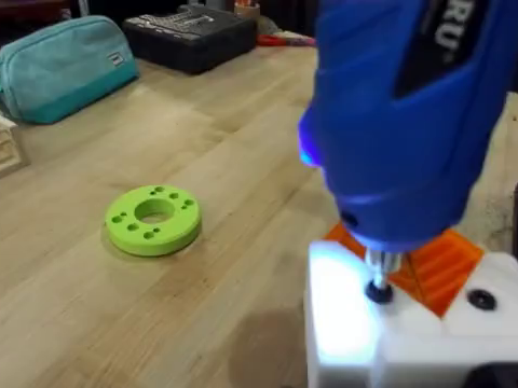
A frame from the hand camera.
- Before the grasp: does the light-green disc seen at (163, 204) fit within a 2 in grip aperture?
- no
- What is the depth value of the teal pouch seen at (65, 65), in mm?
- 536 mm
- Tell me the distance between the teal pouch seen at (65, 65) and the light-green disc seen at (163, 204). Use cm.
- 29.1 cm
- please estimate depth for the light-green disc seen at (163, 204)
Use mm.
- 402 mm
